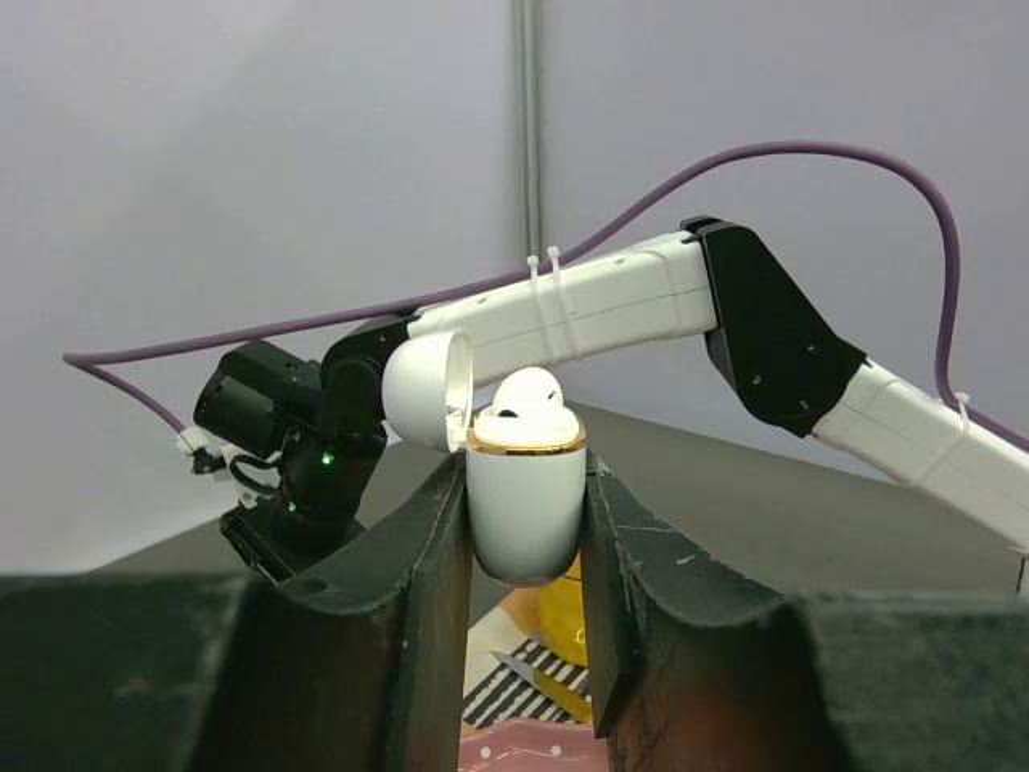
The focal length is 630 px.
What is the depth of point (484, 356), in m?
0.382
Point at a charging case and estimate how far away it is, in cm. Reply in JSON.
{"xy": [523, 462], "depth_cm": 10.8}
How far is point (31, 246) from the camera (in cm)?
57.0
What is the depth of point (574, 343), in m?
0.377
